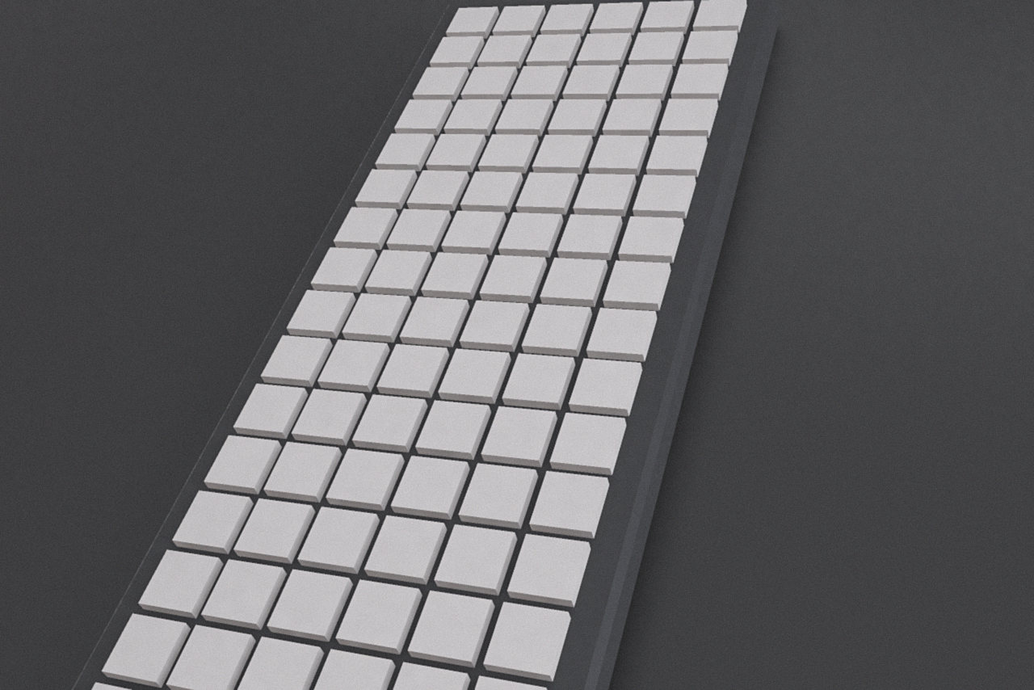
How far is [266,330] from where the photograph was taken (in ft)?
1.278

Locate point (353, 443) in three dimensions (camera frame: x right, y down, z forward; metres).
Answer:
(-0.045, 0.027, 0.329)

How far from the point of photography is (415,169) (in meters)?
0.405

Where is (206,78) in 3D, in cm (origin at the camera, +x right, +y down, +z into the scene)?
(-13.1, -11.2, 50.3)

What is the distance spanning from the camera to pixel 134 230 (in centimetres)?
44.2

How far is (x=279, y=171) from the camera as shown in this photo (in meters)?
0.447

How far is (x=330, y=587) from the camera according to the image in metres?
0.295

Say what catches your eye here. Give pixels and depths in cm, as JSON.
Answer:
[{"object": "keyboard", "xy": [468, 372], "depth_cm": 33.3}]

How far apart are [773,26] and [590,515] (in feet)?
0.714

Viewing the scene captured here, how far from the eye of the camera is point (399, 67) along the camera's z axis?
476mm

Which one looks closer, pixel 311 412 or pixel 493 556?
pixel 493 556

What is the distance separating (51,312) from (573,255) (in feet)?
0.629

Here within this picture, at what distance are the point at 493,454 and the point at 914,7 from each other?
0.240m

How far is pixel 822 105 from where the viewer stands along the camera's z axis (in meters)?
0.403

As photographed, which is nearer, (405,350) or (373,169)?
(405,350)

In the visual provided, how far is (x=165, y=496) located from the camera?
350mm

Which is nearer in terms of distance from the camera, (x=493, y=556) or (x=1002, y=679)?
(x=1002, y=679)

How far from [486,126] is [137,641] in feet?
0.667
